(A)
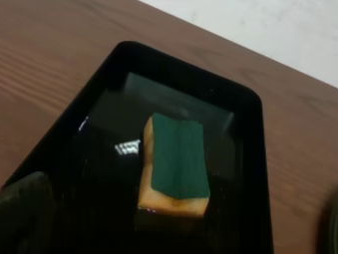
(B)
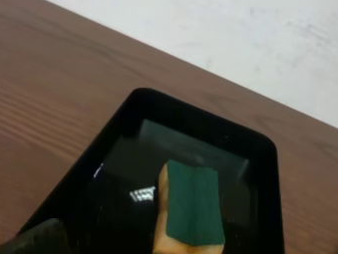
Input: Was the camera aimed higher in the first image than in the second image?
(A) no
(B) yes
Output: (A) no
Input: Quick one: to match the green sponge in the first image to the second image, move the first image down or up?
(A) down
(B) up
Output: (A) down
